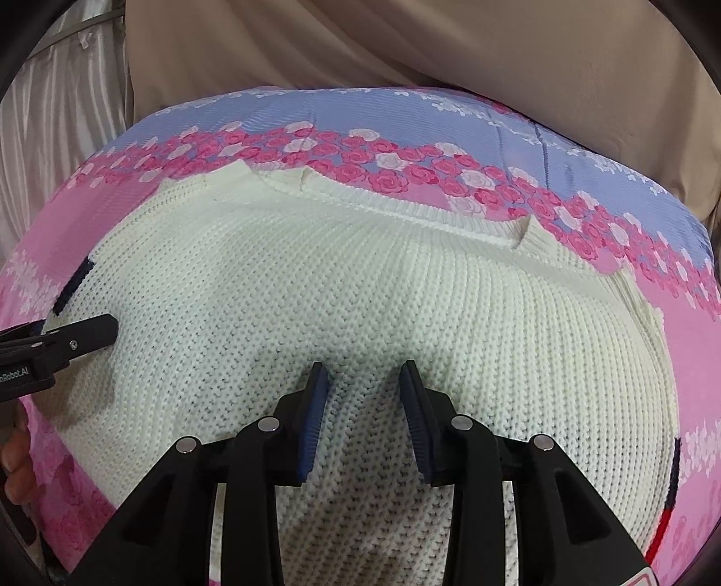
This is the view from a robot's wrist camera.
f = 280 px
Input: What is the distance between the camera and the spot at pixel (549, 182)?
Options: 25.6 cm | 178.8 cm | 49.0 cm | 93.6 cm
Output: 25.6 cm
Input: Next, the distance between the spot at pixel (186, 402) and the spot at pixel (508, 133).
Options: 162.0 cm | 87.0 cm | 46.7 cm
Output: 46.7 cm
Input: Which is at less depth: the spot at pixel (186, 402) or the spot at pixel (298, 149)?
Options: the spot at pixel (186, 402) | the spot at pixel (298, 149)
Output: the spot at pixel (186, 402)
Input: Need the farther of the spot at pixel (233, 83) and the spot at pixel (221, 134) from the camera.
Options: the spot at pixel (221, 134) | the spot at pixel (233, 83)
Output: the spot at pixel (233, 83)
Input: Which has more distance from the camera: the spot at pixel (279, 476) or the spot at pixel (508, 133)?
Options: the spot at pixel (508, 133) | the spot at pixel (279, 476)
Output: the spot at pixel (508, 133)
